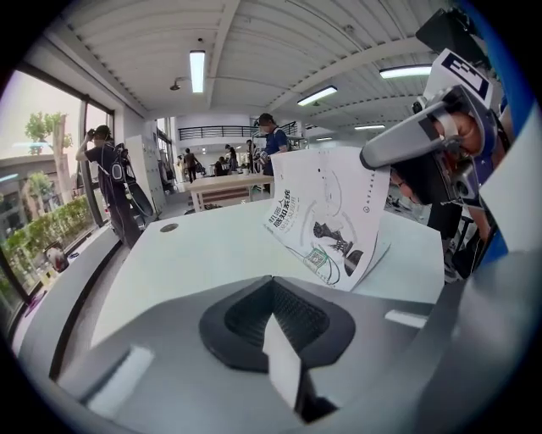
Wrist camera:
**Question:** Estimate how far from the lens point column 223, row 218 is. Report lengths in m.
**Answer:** Approx. 0.40 m.

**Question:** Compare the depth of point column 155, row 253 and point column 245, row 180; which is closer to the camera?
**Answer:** Point column 155, row 253.

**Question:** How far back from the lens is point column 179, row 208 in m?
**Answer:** Approx. 2.89 m.

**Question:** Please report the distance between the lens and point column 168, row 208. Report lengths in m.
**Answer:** Approx. 2.85 m.

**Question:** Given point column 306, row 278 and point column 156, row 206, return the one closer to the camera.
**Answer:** Point column 306, row 278.

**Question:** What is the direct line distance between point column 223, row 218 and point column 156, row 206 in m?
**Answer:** Approx. 3.09 m.

